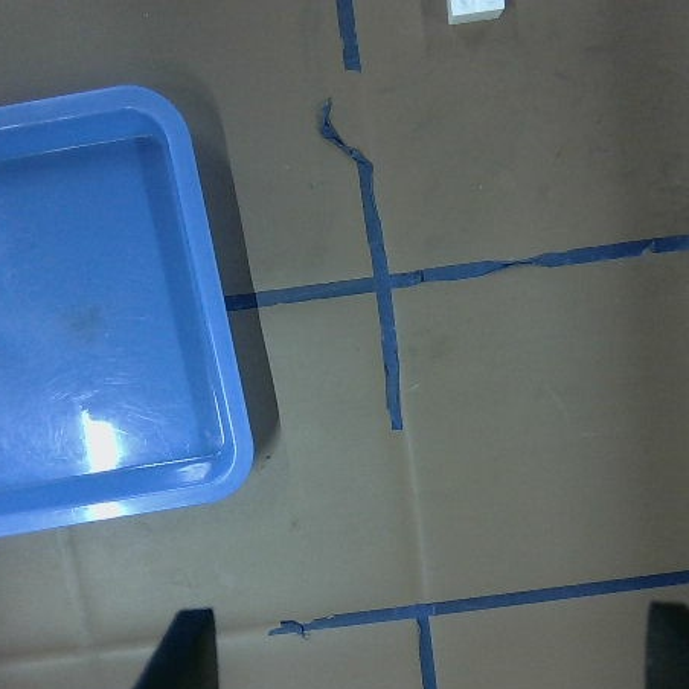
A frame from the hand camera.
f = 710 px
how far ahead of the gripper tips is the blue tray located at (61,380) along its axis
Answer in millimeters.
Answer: 323
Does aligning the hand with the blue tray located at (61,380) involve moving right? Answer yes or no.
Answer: no
